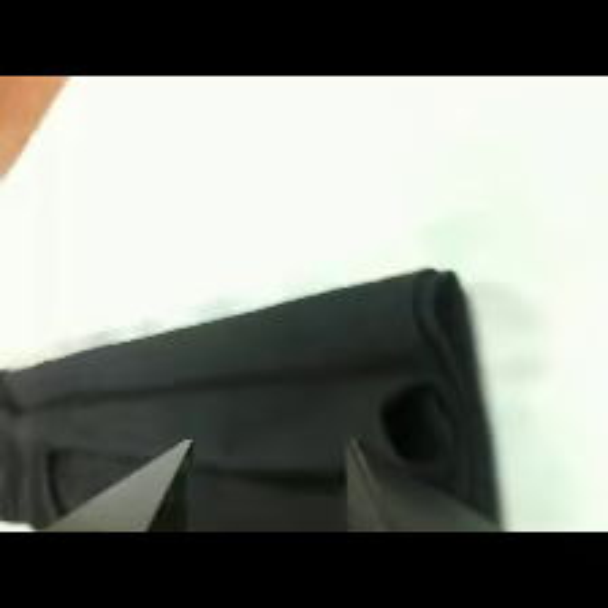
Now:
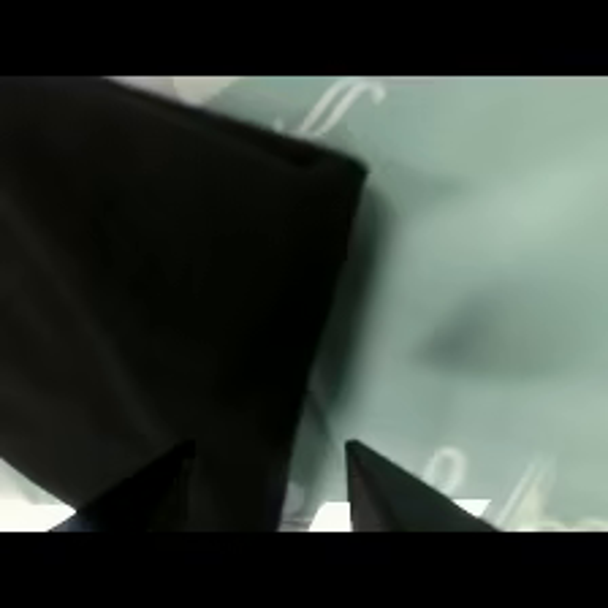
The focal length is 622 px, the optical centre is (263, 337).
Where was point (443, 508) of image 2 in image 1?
on the gripper
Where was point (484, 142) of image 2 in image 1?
out of view
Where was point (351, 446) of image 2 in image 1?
on the gripper
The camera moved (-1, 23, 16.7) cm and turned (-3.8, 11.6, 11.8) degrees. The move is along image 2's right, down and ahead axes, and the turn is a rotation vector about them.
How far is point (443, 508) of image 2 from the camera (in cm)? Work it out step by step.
Same point in image 1: it moves with the camera, so can't triangulate
Estimated depth ≈ 14.2 cm
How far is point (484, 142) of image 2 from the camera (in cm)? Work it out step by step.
Same point in image 1: out of view, so can't triangulate
Estimated depth ≈ 14.3 cm
